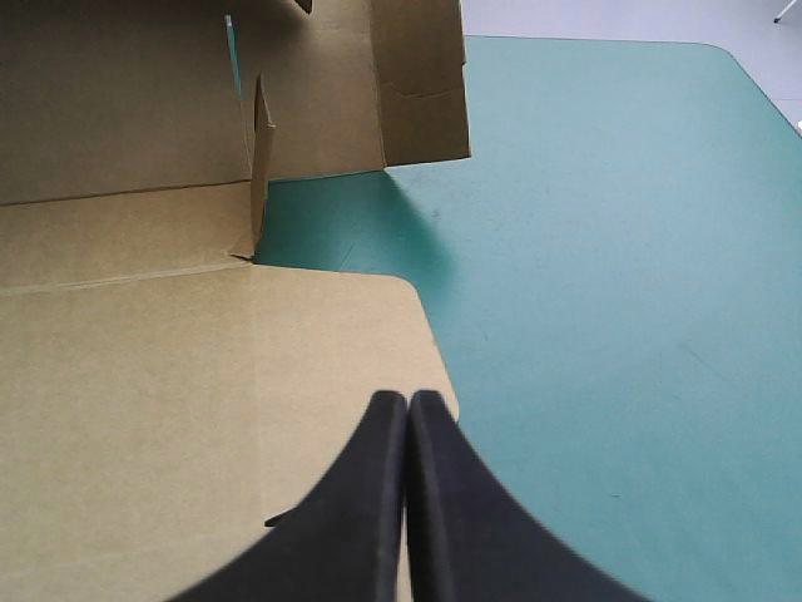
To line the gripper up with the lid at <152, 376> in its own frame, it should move 13.1 cm to the left and 9.4 cm down.
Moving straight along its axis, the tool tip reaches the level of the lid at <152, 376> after 18.2 cm.
